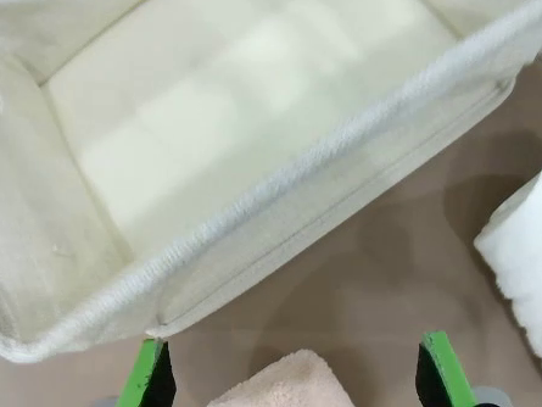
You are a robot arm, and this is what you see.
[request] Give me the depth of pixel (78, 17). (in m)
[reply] 0.261 m
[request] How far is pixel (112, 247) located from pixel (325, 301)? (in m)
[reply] 0.131 m
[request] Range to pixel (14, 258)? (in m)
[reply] 0.160 m
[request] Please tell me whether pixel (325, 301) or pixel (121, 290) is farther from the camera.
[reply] pixel (325, 301)
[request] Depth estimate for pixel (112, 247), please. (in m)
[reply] 0.256 m
